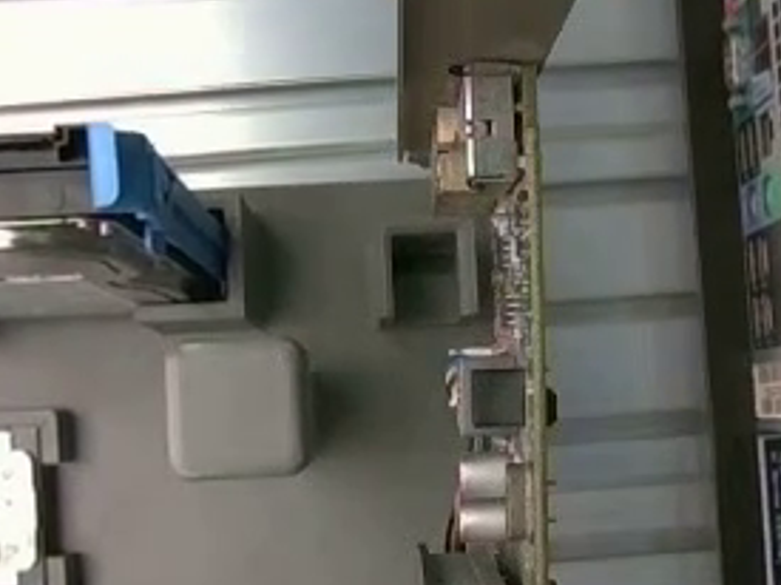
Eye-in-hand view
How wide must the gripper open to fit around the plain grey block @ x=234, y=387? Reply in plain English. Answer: Side to side, the width of the plain grey block @ x=234, y=387 is about 1 inch.
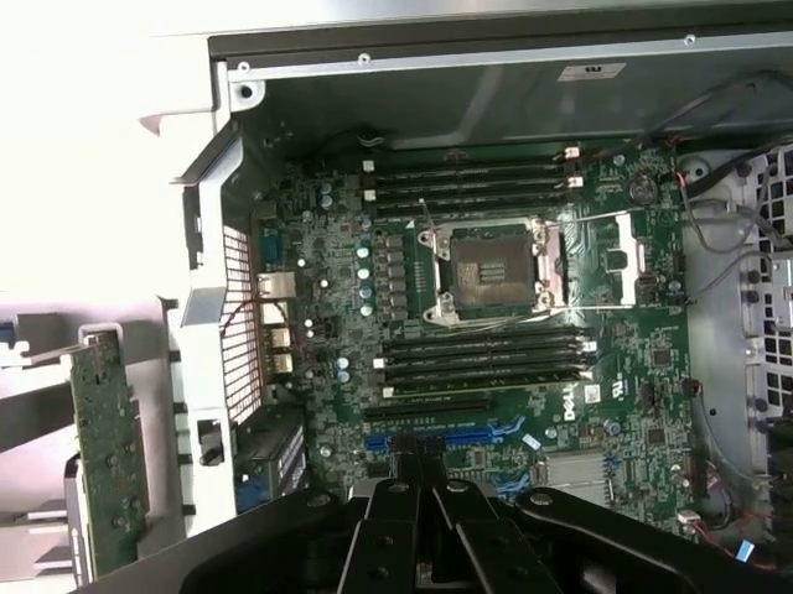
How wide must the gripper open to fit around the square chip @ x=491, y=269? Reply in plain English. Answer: Side to side, the width of the square chip @ x=491, y=269 is about 2 inches.
